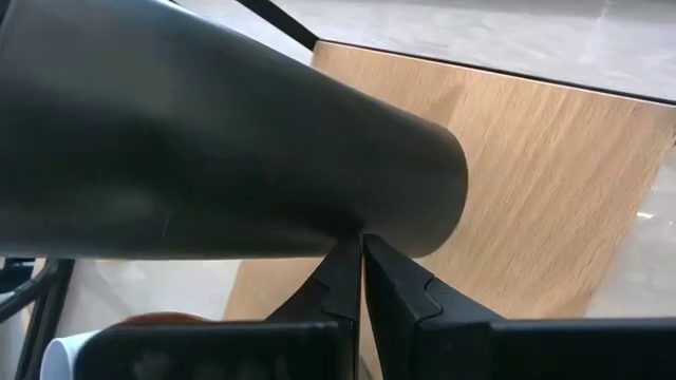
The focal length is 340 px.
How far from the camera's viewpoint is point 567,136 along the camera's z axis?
0.146 meters

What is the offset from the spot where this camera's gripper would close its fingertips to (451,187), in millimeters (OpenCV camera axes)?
(35, -20, 27)

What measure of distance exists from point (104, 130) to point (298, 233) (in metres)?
0.052

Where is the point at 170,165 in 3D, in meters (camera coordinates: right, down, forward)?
(-0.034, -0.005, 0.070)

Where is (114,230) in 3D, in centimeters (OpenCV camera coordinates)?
(-4.6, 0.8, 7.0)

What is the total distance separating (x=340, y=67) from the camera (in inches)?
8.77

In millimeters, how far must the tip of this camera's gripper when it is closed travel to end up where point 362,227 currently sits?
7

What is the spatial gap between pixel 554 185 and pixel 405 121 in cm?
7.9

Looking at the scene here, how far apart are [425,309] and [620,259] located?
16.6 cm

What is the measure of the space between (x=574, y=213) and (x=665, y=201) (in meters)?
0.061

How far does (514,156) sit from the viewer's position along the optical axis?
0.518ft

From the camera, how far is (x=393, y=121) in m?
0.113

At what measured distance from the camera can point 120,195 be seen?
0.067 metres

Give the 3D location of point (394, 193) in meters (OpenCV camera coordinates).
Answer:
(0.019, 0.001, 0.113)

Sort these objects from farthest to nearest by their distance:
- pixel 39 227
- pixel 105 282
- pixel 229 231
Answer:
pixel 105 282 → pixel 229 231 → pixel 39 227

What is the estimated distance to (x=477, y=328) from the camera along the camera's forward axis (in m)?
0.044

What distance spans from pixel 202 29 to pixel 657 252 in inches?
8.38

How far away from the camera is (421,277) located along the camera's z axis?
75mm

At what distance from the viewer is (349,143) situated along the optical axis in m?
0.098

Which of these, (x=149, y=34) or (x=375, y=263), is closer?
(x=149, y=34)

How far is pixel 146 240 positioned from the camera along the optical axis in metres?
0.075

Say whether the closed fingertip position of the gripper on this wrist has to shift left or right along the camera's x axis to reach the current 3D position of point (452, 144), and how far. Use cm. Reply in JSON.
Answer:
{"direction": "right", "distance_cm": 3.8}

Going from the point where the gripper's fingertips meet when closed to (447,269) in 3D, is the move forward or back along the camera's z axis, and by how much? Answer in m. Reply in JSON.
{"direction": "forward", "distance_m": 0.063}

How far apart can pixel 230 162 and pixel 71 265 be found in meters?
0.645

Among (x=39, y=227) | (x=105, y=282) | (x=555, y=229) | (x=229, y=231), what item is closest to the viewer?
(x=39, y=227)

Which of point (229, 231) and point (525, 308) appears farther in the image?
point (525, 308)
